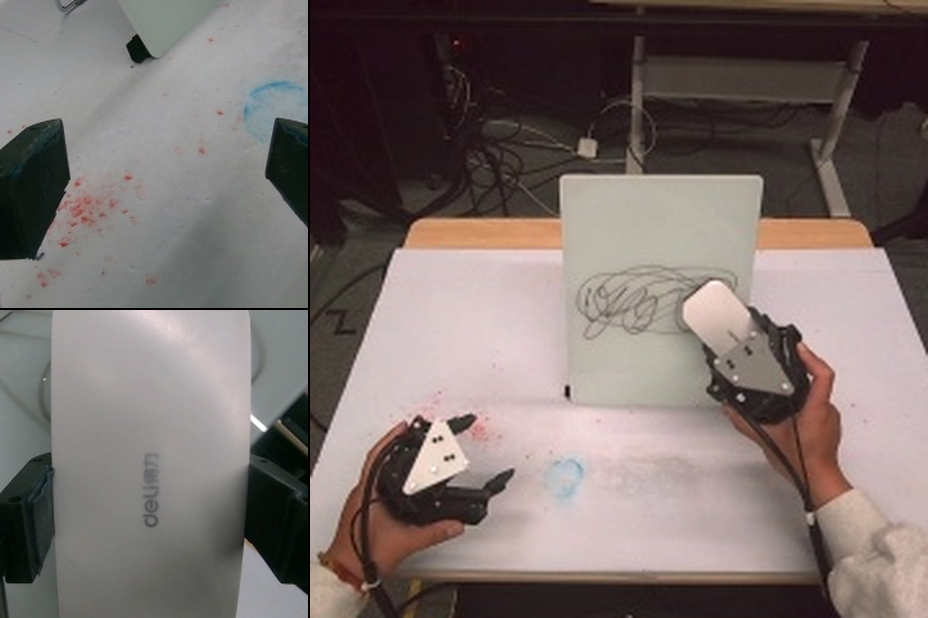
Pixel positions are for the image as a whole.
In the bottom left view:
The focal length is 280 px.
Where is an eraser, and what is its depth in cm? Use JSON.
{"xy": [148, 407], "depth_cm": 8.6}
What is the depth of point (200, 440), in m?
0.087
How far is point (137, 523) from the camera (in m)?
0.089
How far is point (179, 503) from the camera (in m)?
0.089
